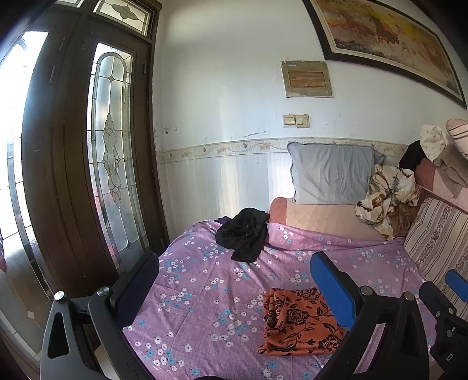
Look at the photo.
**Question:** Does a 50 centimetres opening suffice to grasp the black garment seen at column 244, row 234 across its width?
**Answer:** Yes

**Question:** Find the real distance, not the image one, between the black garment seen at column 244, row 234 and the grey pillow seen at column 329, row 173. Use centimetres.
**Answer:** 59.1 centimetres

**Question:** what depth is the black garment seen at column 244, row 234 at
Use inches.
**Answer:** 36.4 inches

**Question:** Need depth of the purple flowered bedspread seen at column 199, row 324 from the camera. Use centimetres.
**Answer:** 44.9 centimetres

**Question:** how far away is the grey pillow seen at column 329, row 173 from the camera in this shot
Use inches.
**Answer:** 36.2 inches

